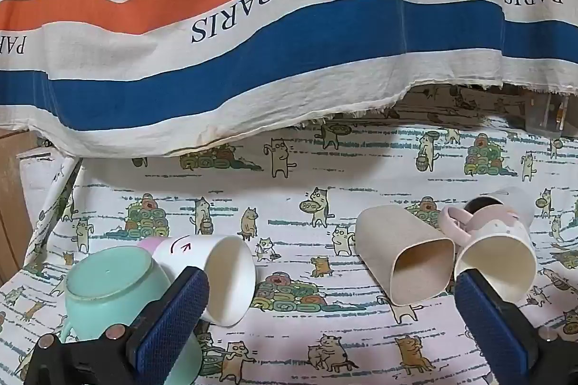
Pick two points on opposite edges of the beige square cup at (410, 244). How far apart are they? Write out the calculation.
Real size ≈ 7.5 cm
Opposite edges: (371, 272), (435, 228)
Size in the image = √((435 − 371)² + (272 − 228)²) = 78 px
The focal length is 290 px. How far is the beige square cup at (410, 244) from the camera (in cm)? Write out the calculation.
Distance from the camera = focal length × real size ÷ size in the image = 290 × 7.5 ÷ 78 = 27.9 cm
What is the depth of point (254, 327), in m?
0.23
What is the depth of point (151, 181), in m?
0.35
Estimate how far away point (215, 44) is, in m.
0.29
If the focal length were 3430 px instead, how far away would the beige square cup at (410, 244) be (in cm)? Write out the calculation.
Distance from the camera = focal length × real size ÷ size in the image = 3430 × 7.5 ÷ 78 = 329.8 cm
